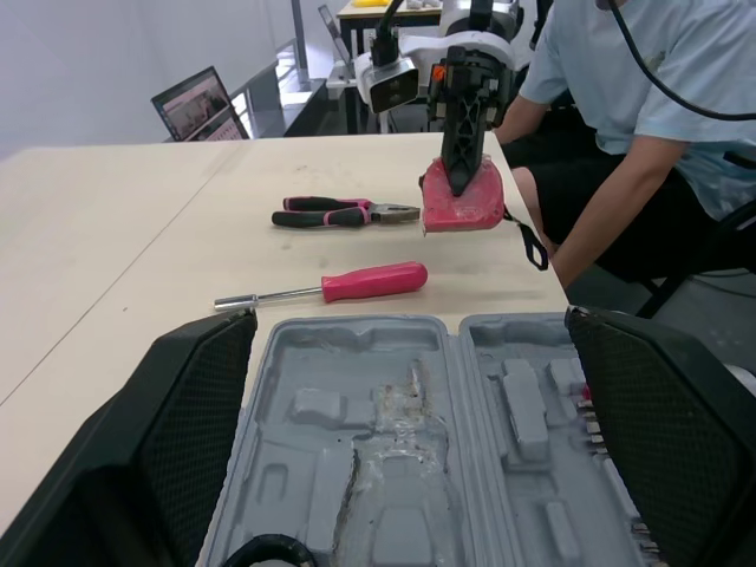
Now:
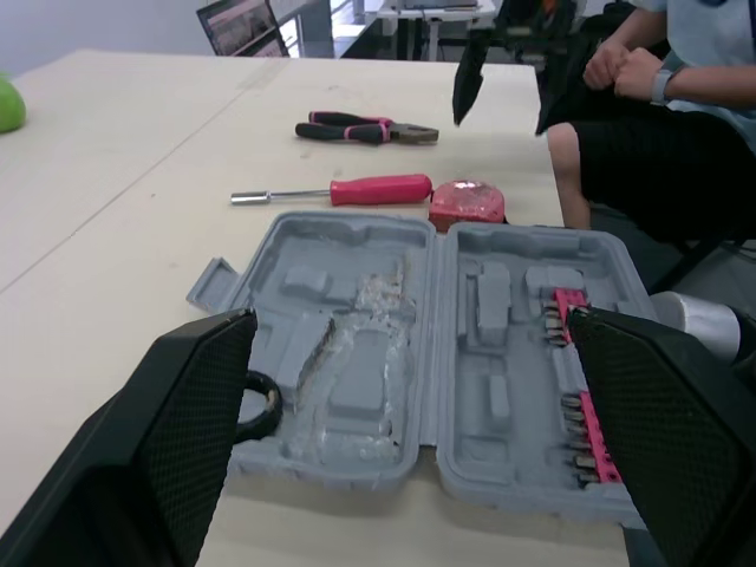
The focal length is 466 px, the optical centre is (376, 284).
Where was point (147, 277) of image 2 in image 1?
hidden
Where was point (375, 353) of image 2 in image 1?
[410, 488]
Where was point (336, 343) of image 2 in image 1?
[363, 479]
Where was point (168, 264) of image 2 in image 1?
hidden
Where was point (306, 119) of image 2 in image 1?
[281, 207]
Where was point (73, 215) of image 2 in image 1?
[36, 342]
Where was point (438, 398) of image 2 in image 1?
[497, 544]
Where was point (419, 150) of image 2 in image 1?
[402, 230]
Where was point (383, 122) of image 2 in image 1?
[362, 204]
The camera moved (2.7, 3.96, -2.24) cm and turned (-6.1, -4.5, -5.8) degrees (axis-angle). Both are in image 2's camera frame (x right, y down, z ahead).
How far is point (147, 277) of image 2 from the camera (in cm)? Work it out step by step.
In image 1: hidden, so can't triangulate
Estimated depth ≈ 33.1 cm
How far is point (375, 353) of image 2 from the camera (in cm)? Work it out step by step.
In image 1: (410, 488)
Lens distortion: small
Without the rotation = (410, 488) rotated by (6.1, 4.5, 5.8) degrees = (427, 437)
Disparity in y = 437 - 353 = 84 px
Pixels from centre = 437 - 284 = 153 px
Depth = (focal length · move down - pixels from centre · move ahead) / disparity = (466 · 3.96 - 153 · (-2.24)) / 84 = (1845.36 - (-342.72)) / 84 = 2188.08 / 84 = 26.0 cm
